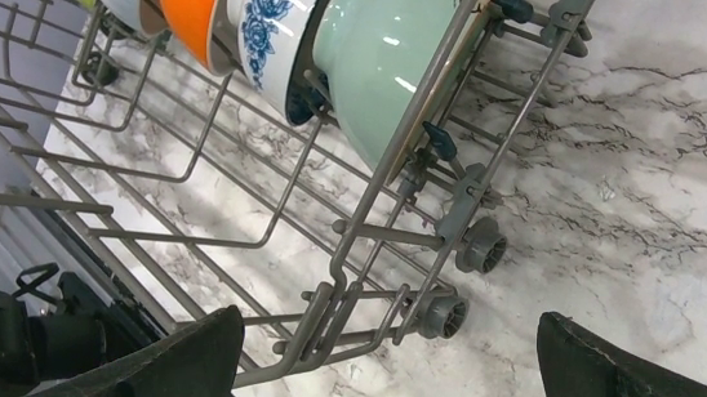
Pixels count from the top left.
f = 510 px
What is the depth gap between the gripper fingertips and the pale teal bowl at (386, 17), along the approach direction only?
~12.7 centimetres
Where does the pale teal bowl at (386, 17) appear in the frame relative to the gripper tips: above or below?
Above
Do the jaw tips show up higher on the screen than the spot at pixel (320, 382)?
Yep
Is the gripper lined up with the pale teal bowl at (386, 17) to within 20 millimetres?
Nope
